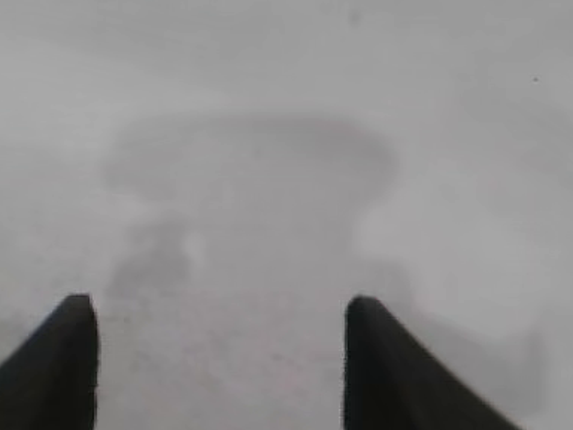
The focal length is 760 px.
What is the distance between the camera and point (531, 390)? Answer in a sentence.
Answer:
I'd estimate 0.231 meters.
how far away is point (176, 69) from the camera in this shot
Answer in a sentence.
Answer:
Its depth is about 0.232 meters.
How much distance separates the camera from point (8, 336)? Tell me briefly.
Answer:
Around 0.228 meters.
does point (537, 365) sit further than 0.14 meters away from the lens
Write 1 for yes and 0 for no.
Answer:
1
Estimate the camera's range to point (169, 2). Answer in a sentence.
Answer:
I'd say 0.233 meters.
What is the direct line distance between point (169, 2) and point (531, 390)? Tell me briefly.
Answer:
0.157 meters
